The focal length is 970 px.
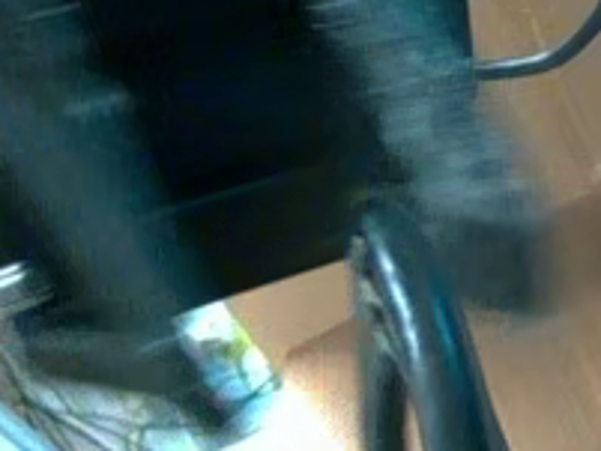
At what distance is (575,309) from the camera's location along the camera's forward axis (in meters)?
0.814

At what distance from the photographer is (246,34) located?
0.490ft

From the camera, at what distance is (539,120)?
97.0 cm

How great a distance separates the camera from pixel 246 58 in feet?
0.493

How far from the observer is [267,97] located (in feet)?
0.496

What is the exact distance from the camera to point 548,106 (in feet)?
3.167
